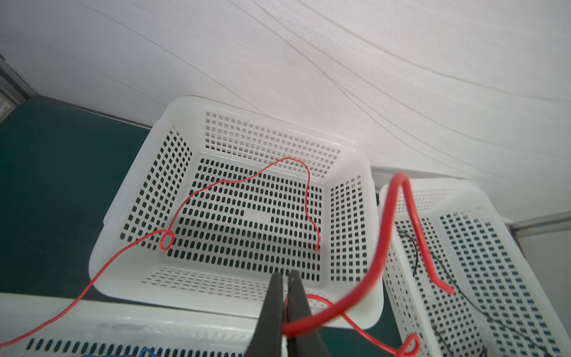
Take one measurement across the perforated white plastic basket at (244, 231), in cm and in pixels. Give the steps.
Real span ≈ 26.5 cm
Opposite edges: (216, 312), (270, 118)
Span in the image = √((270 - 216)² + (312 - 118)²) = 201 px
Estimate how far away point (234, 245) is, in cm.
33.6
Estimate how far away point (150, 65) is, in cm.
29.3
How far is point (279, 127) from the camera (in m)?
0.346
